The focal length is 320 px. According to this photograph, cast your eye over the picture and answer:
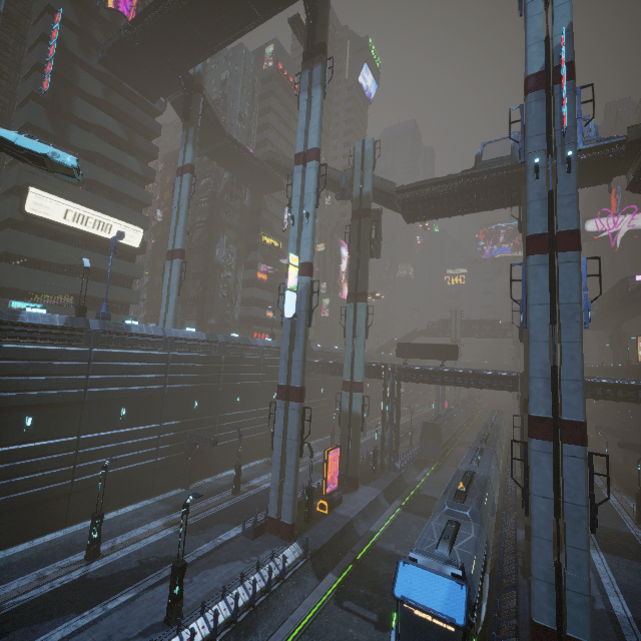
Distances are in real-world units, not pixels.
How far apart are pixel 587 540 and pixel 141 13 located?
1914 inches

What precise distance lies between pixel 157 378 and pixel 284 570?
56.7 ft

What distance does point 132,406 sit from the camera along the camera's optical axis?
82.8 ft

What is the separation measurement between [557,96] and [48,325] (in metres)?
32.6

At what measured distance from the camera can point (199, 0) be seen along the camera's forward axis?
26719mm

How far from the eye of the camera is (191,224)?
49.3 meters

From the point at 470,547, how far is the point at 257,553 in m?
12.4

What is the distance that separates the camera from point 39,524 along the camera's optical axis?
20.3m

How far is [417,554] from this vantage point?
12.9 metres

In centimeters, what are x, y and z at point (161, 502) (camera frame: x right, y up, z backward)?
(-1277, -1462, -2578)

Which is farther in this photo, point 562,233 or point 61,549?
point 61,549

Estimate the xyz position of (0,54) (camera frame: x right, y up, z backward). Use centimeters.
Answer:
(-3020, 2510, -3025)

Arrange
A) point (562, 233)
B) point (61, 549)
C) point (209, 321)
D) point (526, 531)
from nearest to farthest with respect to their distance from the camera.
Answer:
point (562, 233), point (61, 549), point (526, 531), point (209, 321)

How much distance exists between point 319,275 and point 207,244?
34500mm

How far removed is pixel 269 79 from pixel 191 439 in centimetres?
5923

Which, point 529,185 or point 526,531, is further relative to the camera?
point 526,531

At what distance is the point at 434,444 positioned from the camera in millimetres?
41281

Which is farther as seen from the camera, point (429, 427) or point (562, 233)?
point (429, 427)

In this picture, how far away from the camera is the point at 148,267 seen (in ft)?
184

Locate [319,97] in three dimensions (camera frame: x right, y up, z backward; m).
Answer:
(-0.04, 17.39, -25.02)

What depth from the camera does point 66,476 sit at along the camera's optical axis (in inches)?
839

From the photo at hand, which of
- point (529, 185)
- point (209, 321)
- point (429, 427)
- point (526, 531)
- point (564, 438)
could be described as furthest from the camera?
point (209, 321)

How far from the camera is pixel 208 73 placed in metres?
54.4
